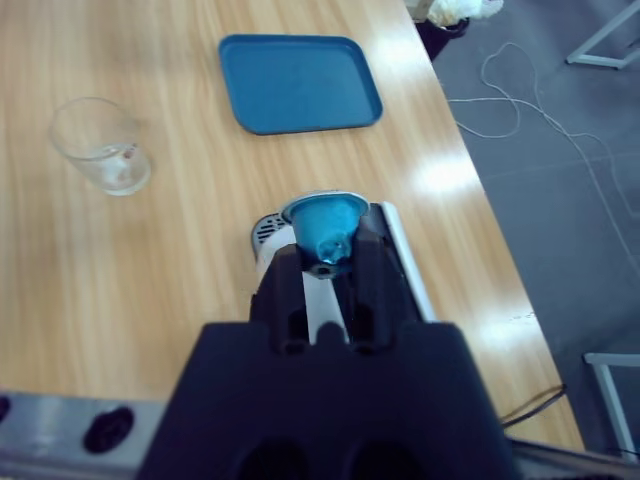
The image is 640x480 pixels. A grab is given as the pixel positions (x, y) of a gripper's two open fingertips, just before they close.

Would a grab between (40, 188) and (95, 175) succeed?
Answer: No

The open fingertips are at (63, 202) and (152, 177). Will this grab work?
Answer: No

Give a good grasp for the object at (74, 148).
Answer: [[64, 163], [141, 144]]

